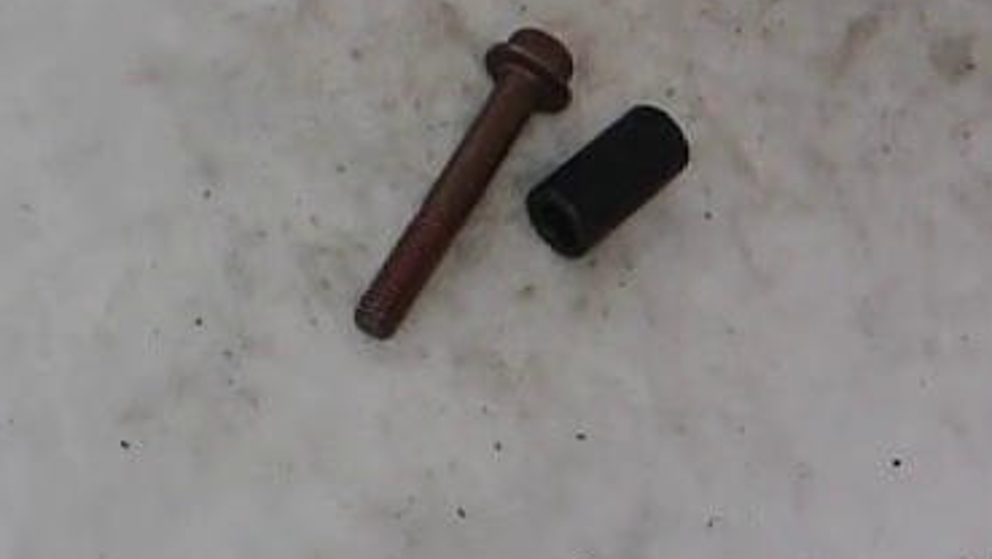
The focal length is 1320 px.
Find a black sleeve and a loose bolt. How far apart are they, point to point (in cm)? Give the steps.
Black sleeve: pixel (608, 178), depth ≈ 27.8 cm
Loose bolt: pixel (458, 173), depth ≈ 27.5 cm
Gap in the image plane ≈ 3.1 cm
Depth gap = 27.8 - 27.5 = 0.3 cm
Straight-line distance = √(gap in the image plane² + depth gap²) = √(3.1² + 0.3²) = 3.1 cm
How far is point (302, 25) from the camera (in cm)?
28.2
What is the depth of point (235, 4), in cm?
27.9
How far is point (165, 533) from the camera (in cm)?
25.1
